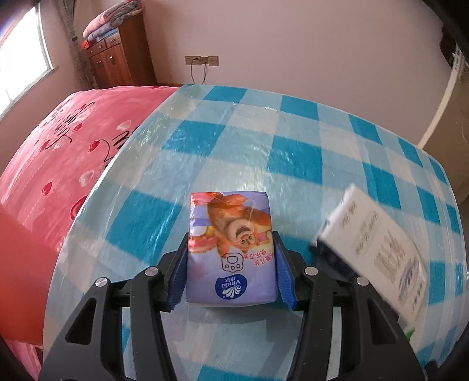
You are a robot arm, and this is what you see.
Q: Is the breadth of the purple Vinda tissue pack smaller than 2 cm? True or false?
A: false
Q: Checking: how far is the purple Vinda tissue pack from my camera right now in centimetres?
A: The purple Vinda tissue pack appears at a camera distance of 9.8 cm.
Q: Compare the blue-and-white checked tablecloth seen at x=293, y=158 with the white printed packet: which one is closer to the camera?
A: In this photo, of the blue-and-white checked tablecloth and the white printed packet, the one closer to the camera is the white printed packet.
